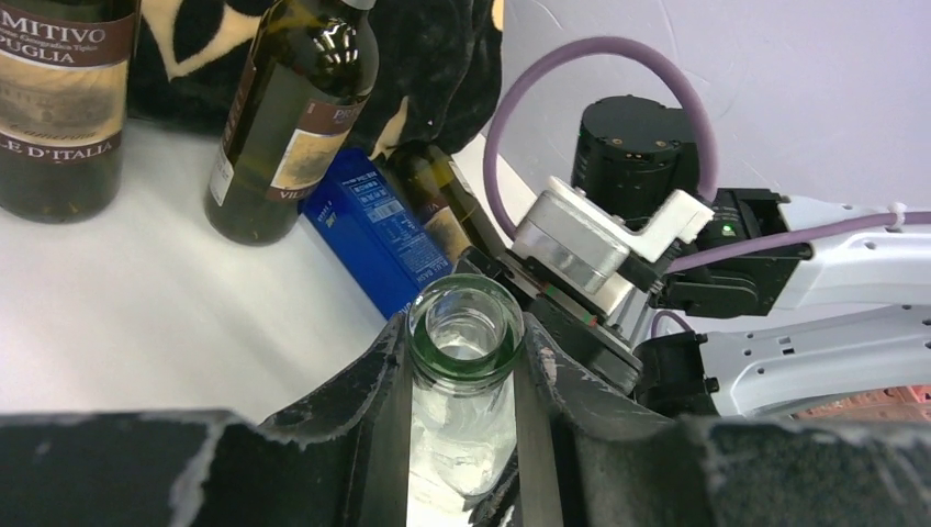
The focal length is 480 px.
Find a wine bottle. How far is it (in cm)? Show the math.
Location: (312, 65)
Endpoints: (234, 97), (346, 134)
Size in pixels = sqrt((346 - 234)^2 + (134 - 97)^2) = 118 px
Actual size ≈ 7.3 cm
Distance from the camera = focal length * actual size / size in pixels = 480 * 7.3 / 118 = 29.7 cm
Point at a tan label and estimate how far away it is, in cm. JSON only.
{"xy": [327, 120], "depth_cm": 30.3}
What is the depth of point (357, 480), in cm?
6.8
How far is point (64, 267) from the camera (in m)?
0.312
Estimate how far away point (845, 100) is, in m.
0.545
